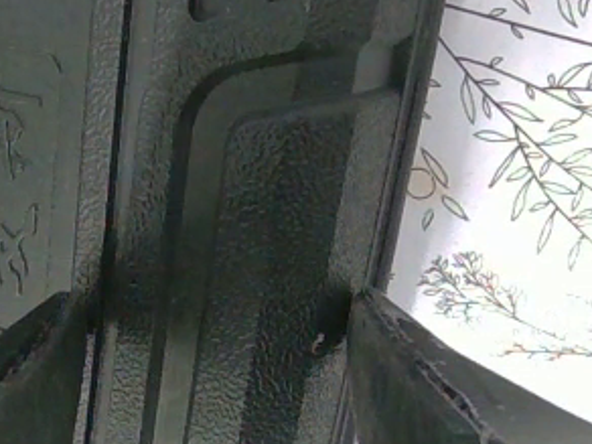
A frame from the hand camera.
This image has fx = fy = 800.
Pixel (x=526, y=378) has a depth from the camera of 0.189 metres.
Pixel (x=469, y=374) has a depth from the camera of 0.102 metres.
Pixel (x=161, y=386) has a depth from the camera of 0.141 metres.
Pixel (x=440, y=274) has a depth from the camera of 0.191 metres.
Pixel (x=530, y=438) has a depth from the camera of 0.080 metres.
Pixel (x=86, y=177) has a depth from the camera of 0.141 metres.
